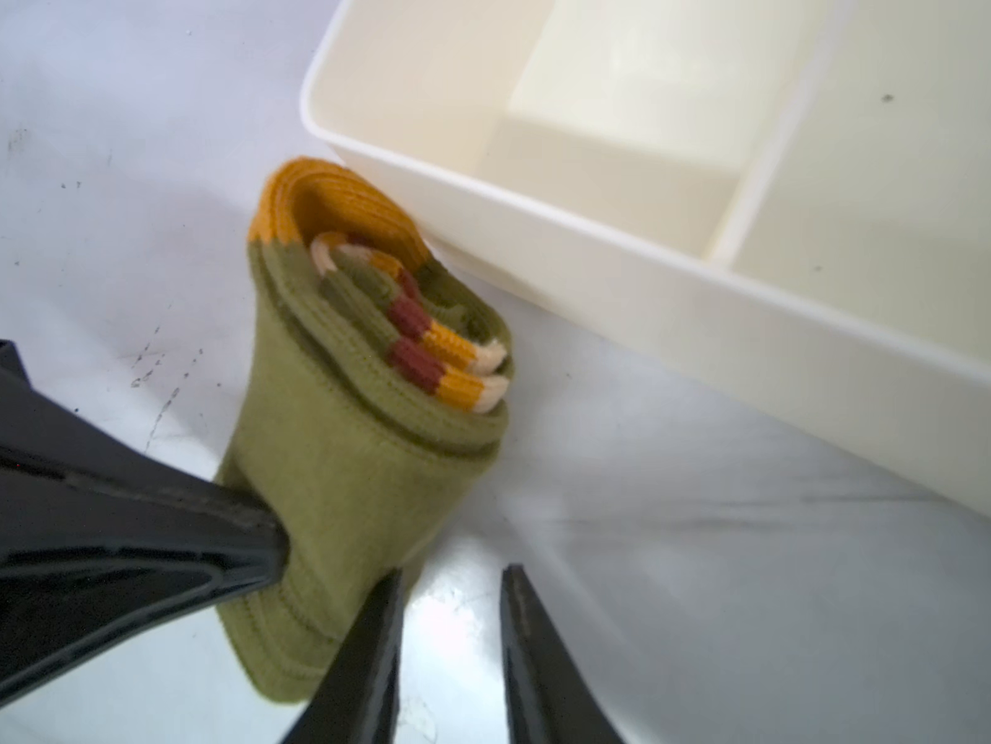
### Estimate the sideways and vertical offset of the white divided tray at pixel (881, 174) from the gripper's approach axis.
10.1 centimeters right and 7.9 centimeters up

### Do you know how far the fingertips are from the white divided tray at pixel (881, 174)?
Approximately 13.4 centimeters

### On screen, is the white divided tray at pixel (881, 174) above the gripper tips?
Yes

